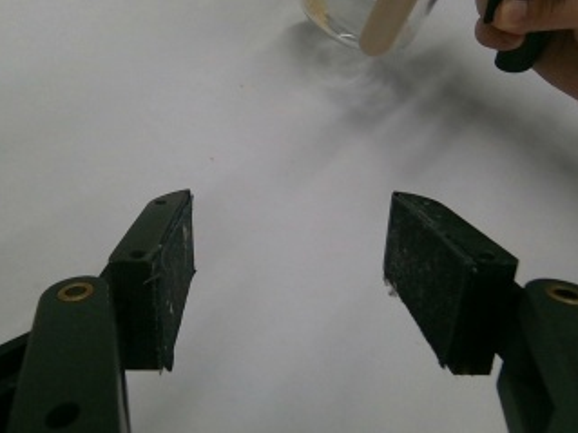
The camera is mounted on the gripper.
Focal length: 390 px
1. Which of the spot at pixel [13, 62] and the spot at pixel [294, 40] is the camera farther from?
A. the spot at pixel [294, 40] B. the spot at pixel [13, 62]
A
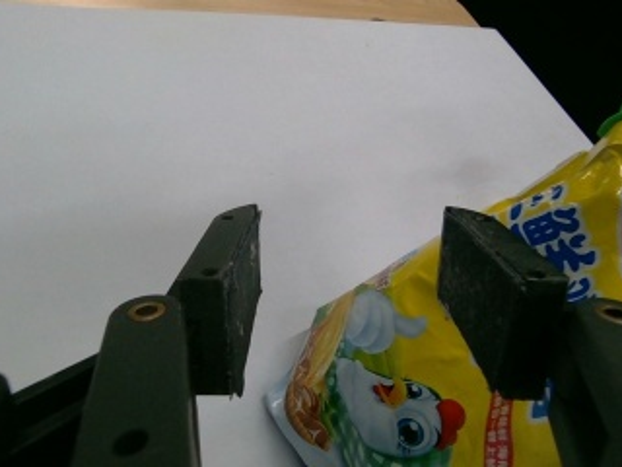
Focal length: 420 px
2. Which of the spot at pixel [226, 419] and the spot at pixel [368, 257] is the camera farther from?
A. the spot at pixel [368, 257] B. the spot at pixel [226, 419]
A
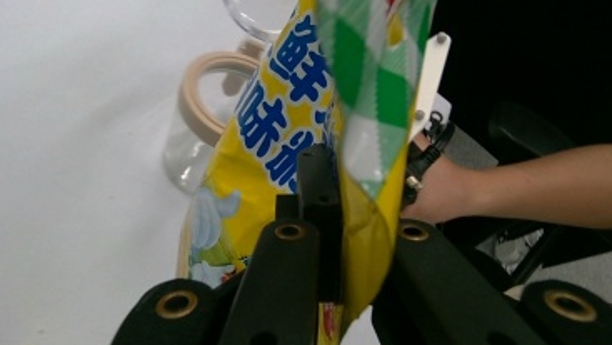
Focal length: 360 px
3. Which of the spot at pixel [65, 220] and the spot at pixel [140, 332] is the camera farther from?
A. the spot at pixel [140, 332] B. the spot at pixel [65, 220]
B
